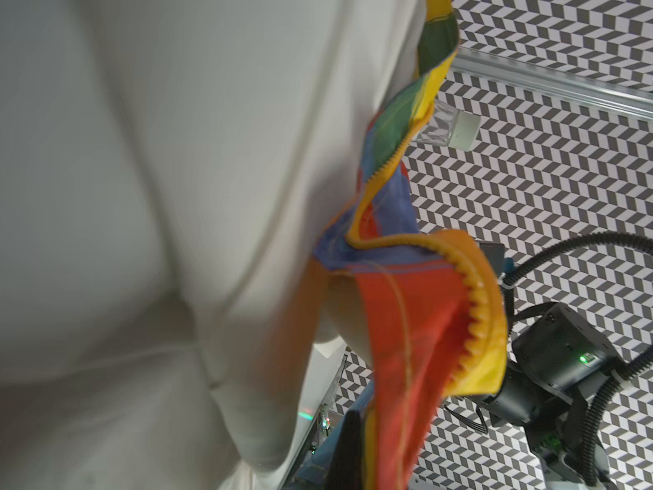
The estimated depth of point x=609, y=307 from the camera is 52.6 cm.
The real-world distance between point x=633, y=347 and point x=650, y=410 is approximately 14.2 cm.
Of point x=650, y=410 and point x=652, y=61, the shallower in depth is point x=652, y=61.
